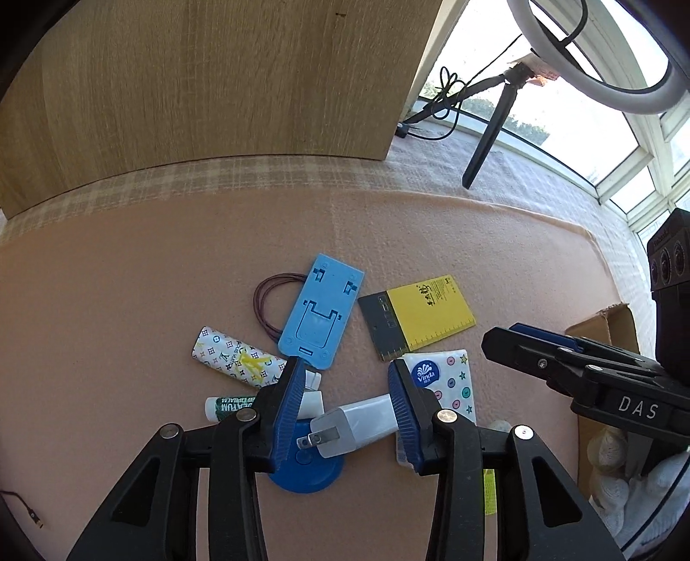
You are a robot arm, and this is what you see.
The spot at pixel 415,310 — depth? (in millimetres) roughly 216 millimetres
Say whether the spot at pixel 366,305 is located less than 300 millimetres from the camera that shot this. yes
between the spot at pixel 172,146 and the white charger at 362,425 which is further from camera the spot at pixel 172,146
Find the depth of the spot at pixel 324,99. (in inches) roughly 8.2 inches
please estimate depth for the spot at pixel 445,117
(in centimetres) roughly 36.2 centimetres
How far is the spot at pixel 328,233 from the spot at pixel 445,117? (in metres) roughly 0.338 metres
